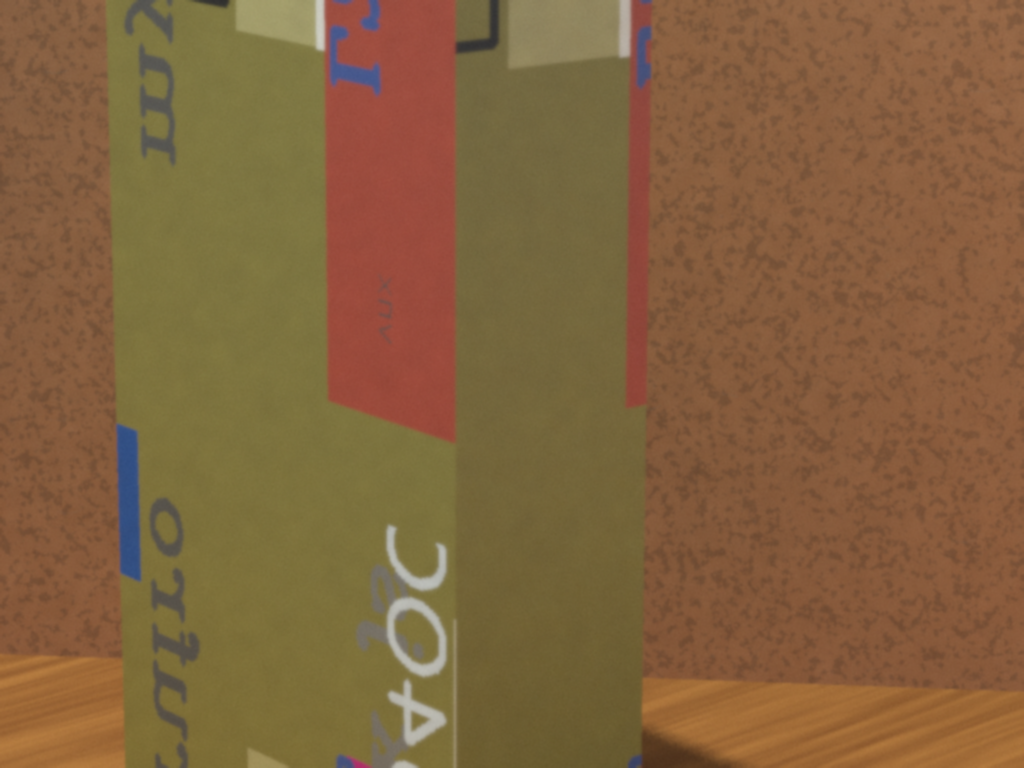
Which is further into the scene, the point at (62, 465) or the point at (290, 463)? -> the point at (62, 465)
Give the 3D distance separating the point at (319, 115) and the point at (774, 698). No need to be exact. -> 6 in
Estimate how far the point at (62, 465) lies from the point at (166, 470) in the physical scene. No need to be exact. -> 3 in
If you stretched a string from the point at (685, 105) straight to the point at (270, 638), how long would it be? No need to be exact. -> 5 in
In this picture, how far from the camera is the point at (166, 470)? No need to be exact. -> 22 in
